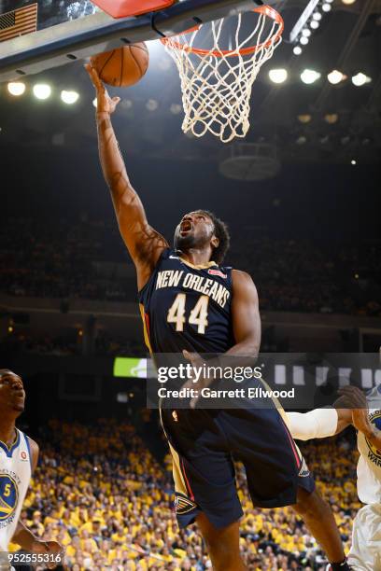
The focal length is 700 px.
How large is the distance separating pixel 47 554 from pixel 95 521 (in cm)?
637

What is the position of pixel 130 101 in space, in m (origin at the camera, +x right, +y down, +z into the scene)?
(-1.19, -3.64, 13.87)

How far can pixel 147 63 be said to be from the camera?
4059mm

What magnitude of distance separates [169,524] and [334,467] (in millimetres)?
4908

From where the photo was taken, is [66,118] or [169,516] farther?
[66,118]

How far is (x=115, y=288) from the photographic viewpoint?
18547 mm

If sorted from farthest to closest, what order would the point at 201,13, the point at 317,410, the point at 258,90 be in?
the point at 258,90
the point at 317,410
the point at 201,13

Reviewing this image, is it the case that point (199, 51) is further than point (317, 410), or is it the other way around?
point (199, 51)

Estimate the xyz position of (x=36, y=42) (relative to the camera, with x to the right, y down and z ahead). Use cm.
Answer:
(-76, -121, 349)

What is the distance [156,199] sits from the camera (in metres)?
19.3

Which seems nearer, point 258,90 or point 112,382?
point 258,90

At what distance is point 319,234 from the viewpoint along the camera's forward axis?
65.7ft

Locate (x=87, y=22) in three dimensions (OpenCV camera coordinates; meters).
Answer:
(-0.50, -1.26, 3.38)

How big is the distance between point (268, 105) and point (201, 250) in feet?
37.3

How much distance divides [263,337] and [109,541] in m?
10.1

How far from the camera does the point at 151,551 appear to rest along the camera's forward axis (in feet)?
31.2

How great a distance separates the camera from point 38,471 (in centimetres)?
1213

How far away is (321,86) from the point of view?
536 inches

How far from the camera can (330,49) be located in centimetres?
1248

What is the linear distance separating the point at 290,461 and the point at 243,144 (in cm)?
1301

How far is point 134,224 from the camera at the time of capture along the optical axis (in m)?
3.61

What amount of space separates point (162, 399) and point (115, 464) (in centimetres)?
1152

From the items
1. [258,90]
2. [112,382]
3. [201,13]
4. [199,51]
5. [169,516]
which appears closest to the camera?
[201,13]
